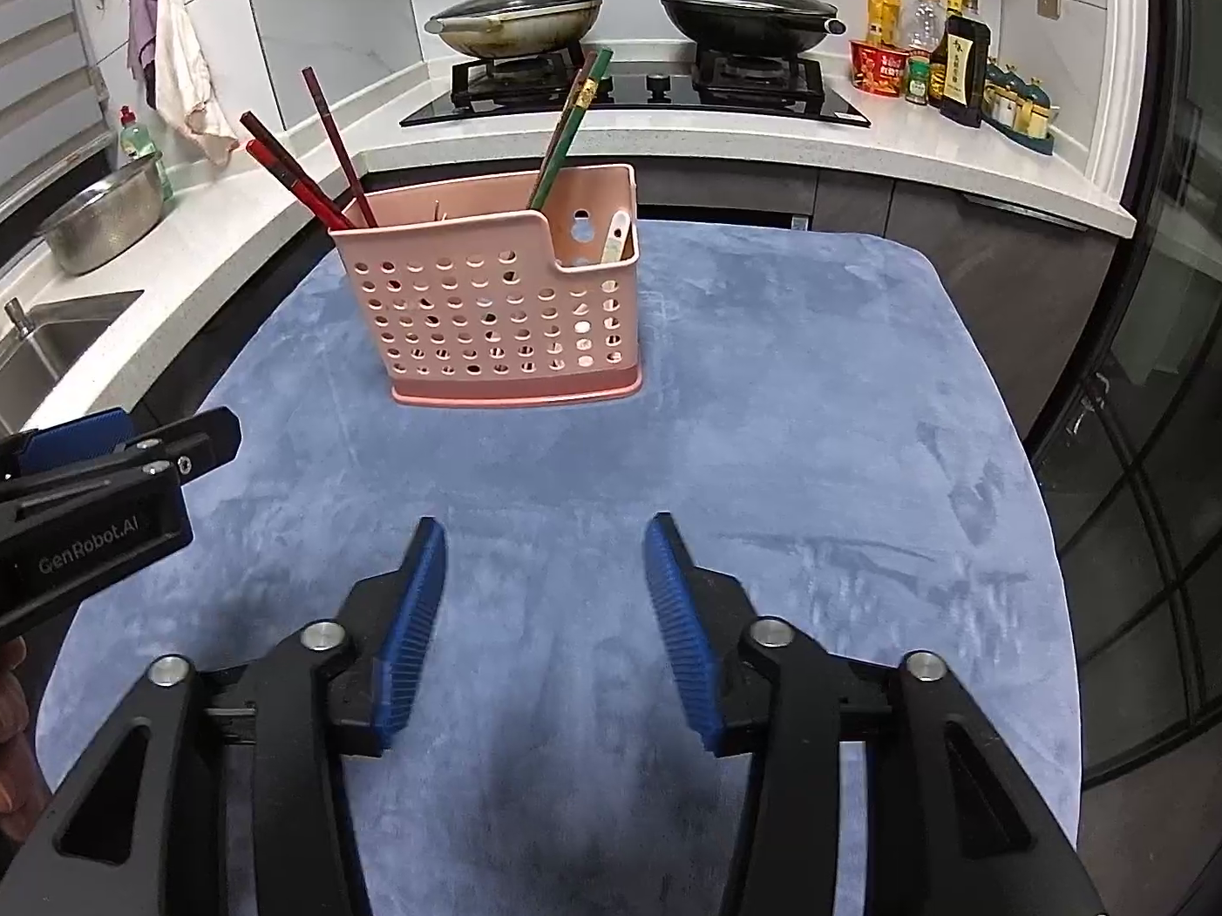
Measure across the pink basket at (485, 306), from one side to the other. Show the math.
True size ≈ 15.8 cm
Opposite edges: (480, 176), (500, 405)
Size in the image = √((500 − 480)² + (405 − 176)²) = 230 px
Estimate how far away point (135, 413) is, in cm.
42.4
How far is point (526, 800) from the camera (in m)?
0.200
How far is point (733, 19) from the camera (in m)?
0.665
